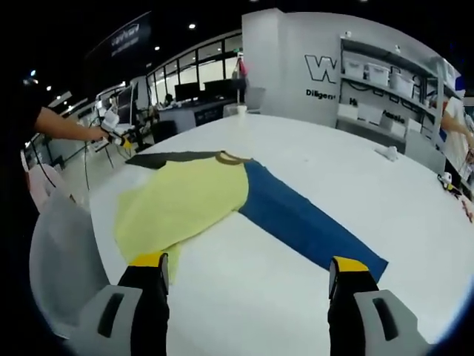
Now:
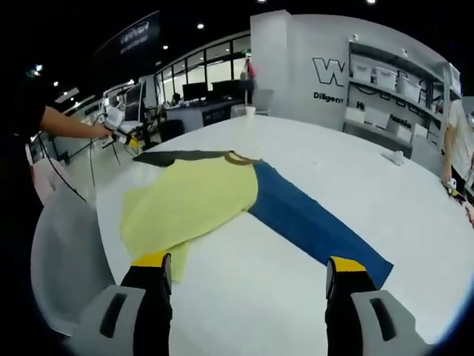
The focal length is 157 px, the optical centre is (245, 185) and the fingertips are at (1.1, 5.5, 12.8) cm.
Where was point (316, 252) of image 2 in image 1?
[308, 251]
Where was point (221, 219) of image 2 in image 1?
[212, 220]
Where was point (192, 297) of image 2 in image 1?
[186, 298]
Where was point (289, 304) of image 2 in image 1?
[281, 303]
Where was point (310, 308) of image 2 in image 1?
[305, 306]
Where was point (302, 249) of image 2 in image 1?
[293, 248]
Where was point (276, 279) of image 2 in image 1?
[268, 278]
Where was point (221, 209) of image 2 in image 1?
[212, 210]
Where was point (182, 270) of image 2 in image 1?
[175, 272]
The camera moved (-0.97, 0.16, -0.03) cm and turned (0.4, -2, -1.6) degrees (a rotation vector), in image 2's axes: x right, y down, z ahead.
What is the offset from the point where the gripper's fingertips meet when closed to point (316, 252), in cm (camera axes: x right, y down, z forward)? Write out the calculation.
Same point in image 1: (308, 251)
Lens distortion: too large to triangulate
Depth ≈ 22.8 cm
Right of the camera ≈ 11.9 cm
Down from the camera ≈ 11.3 cm
From the fingertips = (right, down, depth) − fingertips = (11.9, 11.3, 22.8) − (1.1, 5.5, 12.8) = (10.8, 5.8, 10.0) cm
Would the fingertips close on that exact spot? no
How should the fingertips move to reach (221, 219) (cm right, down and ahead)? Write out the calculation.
Same point in image 1: (212, 220)
Lens distortion: small
Corrected for the turn = (212, 220) rotated by (-0.4, 2, 1.6) degrees = (217, 220)
Disparity in x = 217 − 221 = -4 px, too small to triangulate
Depth ≈ 29.6 cm
Right of the camera ≈ -4.7 cm
Down from the camera ≈ 6.7 cm
From the fingertips = (right, down, depth) − fingertips = (-4.7, 6.7, 29.6) − (1.1, 5.5, 12.8) = (-5.8, 1.2, 16.8) cm
Would the fingertips close on that exact spot? no
